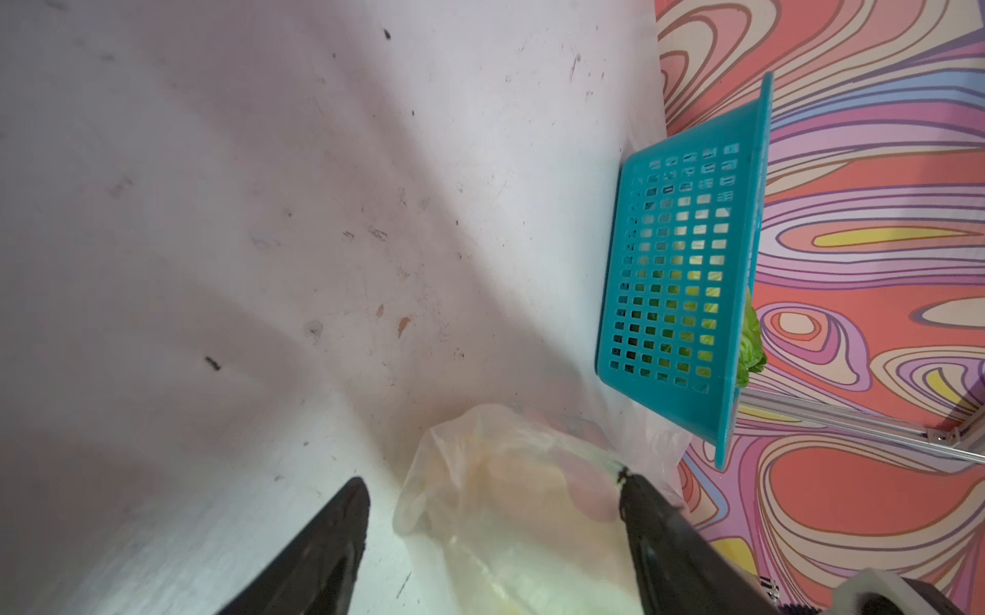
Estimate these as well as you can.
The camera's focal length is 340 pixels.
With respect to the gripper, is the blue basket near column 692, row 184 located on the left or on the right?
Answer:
right
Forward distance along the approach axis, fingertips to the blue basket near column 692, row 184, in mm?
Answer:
206
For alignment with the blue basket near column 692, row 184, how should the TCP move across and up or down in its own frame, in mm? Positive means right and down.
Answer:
(149, -45)
